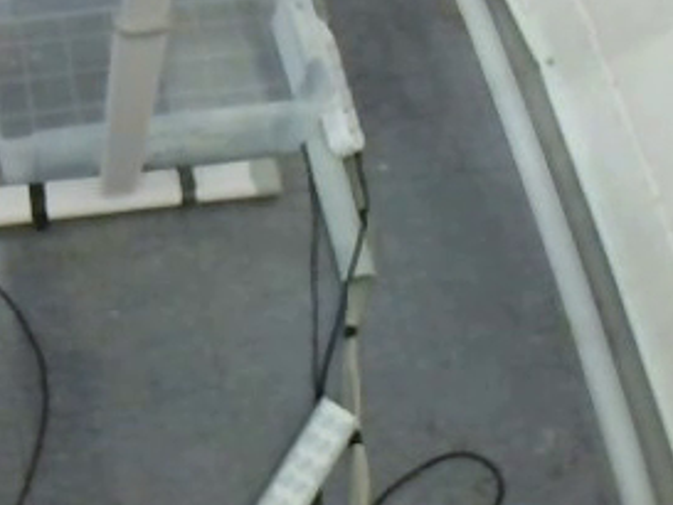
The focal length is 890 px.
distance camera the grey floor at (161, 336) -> Roughly 1.27 metres from the viewpoint.
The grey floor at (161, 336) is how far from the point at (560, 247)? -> That's roughly 0.68 metres.
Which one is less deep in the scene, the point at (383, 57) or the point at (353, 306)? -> The closer one is the point at (353, 306).
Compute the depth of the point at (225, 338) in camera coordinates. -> The camera is 1.29 metres from the point at (225, 338).
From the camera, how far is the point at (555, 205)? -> It's roughly 1.51 metres from the lens.
